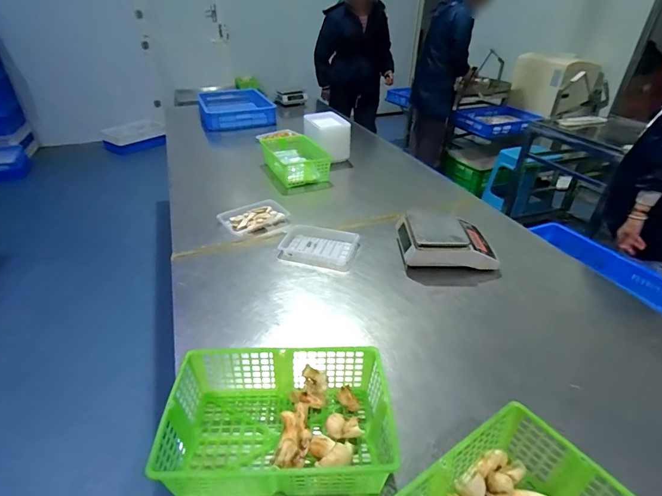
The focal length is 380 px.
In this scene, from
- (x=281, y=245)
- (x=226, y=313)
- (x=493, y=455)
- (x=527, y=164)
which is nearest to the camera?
(x=493, y=455)

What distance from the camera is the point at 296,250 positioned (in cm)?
109.5

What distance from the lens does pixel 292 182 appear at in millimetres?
1448

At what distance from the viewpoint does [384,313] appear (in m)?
0.881

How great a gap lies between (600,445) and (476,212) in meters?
0.764

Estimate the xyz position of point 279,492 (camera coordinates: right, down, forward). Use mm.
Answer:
(-78, 364, 559)

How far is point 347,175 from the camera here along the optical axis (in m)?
1.750

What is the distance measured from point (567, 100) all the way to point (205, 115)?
6.855 ft

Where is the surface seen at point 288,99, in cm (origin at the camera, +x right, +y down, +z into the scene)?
(-29.6, -100.8, 254.3)

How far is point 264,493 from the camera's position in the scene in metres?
0.554

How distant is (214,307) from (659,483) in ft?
2.830

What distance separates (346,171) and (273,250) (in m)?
0.773

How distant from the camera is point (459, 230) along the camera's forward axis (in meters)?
1.025

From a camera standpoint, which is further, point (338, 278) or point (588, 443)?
point (338, 278)

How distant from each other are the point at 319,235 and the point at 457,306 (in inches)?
17.51

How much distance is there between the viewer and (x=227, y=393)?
0.684 m

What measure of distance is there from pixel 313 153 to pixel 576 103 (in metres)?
1.736

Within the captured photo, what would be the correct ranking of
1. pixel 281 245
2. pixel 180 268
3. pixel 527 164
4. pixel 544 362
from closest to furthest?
pixel 544 362
pixel 180 268
pixel 281 245
pixel 527 164

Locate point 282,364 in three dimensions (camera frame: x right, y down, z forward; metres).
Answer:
(-0.090, 0.214, 0.690)

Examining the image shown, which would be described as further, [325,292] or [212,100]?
[212,100]

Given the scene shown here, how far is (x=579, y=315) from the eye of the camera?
104.4 centimetres

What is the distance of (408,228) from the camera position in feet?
3.495

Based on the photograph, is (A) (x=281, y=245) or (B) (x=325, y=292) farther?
(A) (x=281, y=245)
